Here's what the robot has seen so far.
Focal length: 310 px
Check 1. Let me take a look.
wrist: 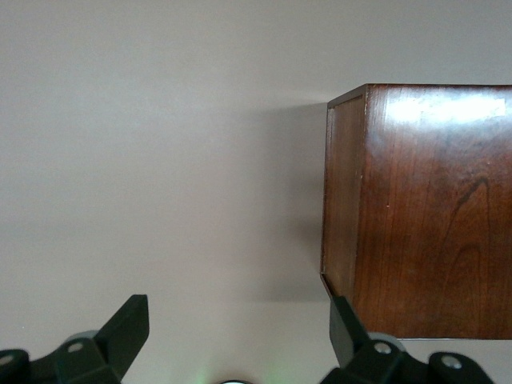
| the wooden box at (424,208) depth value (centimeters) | 39.9 |
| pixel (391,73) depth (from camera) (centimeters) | 57.1 |
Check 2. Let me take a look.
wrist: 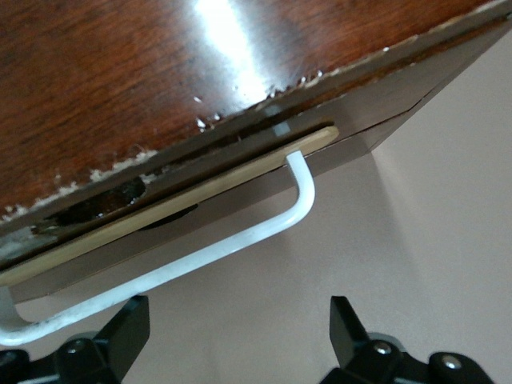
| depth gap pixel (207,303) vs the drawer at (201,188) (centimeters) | 15.1 |
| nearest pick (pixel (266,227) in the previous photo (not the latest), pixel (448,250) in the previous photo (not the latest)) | pixel (448,250) in the previous photo (not the latest) |
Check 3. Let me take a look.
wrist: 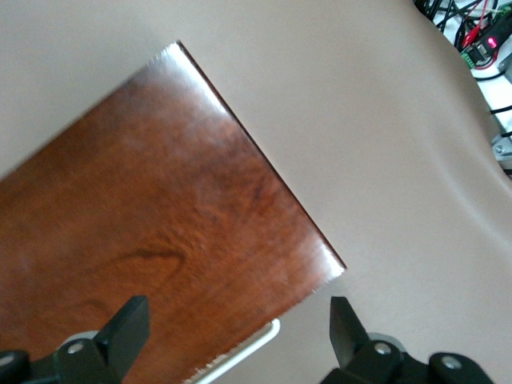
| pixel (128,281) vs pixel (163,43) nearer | pixel (128,281) |
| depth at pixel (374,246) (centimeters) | 49.6 |
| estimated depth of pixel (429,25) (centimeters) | 48.0 |
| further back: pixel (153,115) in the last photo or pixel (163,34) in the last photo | pixel (163,34) in the last photo |
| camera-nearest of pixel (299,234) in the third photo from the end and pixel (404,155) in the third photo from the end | pixel (404,155) in the third photo from the end |
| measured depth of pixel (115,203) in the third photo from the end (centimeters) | 61.3 |
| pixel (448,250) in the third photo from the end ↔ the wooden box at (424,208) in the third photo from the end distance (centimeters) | 6.8 |
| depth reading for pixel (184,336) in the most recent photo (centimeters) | 28.9 |
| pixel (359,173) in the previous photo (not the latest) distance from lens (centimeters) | 29.9 |
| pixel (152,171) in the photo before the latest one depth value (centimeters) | 10.3 |
